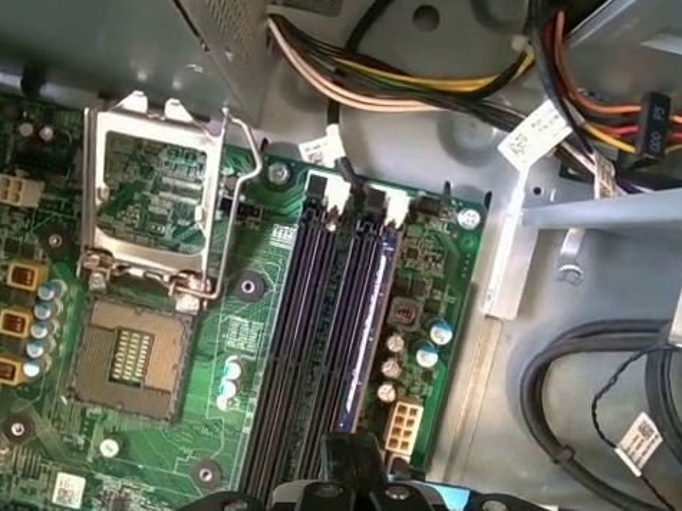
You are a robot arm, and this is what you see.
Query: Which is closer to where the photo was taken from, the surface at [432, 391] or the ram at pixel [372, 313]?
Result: the ram at pixel [372, 313]
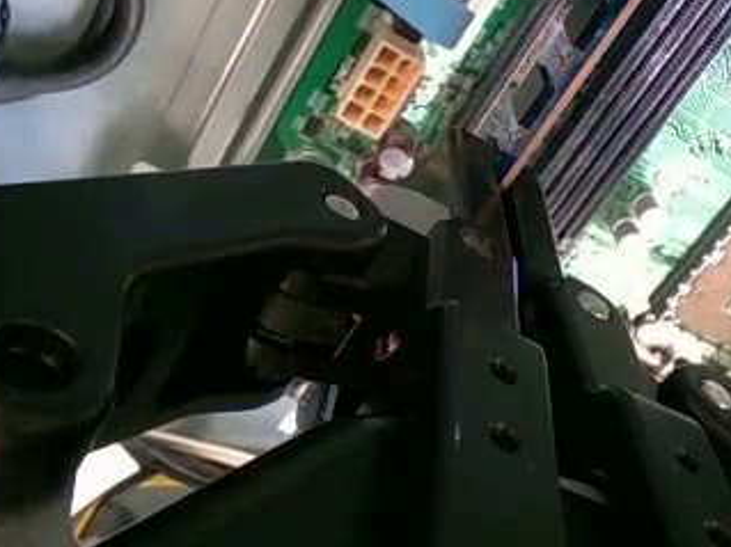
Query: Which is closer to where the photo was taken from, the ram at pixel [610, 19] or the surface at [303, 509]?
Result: the surface at [303, 509]
